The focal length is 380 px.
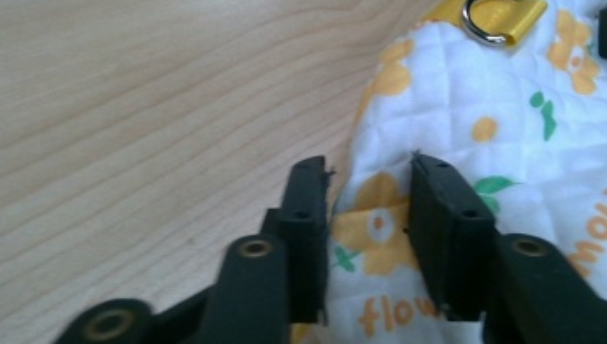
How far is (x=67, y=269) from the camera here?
0.124 meters

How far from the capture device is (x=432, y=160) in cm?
8.6

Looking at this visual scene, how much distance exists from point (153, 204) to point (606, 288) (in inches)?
5.09

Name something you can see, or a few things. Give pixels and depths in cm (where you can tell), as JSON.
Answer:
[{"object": "metal D-ring", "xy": [492, 13]}, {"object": "cloth", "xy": [518, 158], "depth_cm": 8.5}]

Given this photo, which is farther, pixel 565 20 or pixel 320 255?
pixel 565 20

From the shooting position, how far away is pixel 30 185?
13.4 cm

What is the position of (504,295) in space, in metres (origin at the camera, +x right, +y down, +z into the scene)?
(0.033, 0.020, 0.061)

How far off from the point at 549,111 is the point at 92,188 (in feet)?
0.471

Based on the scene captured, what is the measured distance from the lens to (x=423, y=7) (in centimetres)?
20.1

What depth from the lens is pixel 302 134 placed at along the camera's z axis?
0.156m

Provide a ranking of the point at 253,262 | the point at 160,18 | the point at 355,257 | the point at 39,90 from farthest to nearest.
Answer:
1. the point at 160,18
2. the point at 39,90
3. the point at 355,257
4. the point at 253,262

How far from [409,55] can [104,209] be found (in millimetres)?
110

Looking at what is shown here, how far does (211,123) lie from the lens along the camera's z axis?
153 mm

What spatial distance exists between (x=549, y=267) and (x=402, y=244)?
35mm

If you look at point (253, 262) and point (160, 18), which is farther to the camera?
point (160, 18)

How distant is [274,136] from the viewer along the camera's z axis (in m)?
0.154

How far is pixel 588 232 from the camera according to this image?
0.237 ft

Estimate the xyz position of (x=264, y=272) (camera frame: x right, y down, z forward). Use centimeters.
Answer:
(-0.6, 1.7, 6.4)
